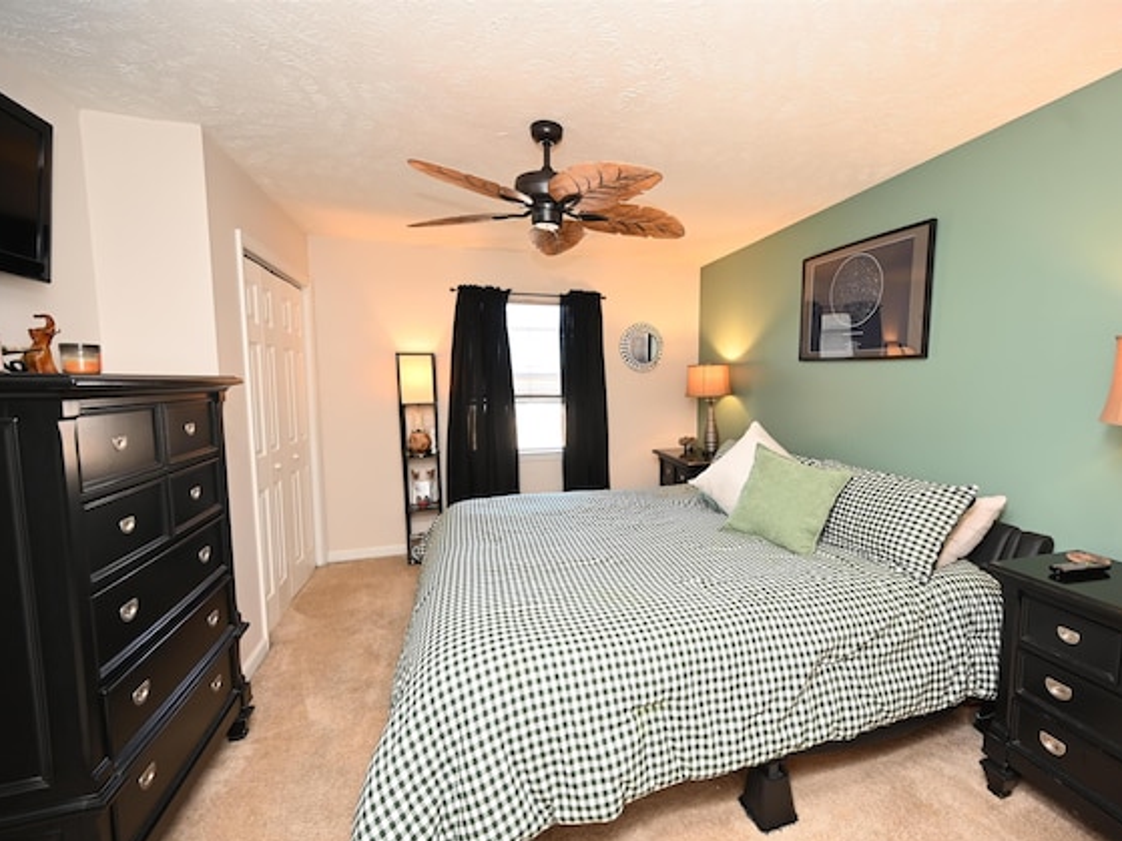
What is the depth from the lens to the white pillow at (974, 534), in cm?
216.4
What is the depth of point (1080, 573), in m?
1.73
